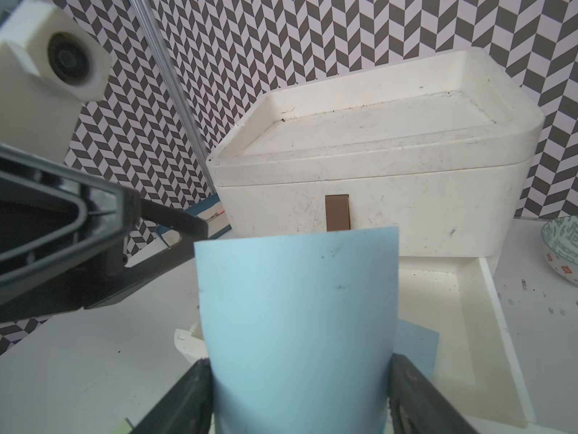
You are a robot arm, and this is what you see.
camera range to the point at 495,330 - 0.18 m
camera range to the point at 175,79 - 0.67 m
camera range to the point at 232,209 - 0.26 m
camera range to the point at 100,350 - 0.39 m
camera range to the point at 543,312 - 0.32 m
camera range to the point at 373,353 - 0.07 m
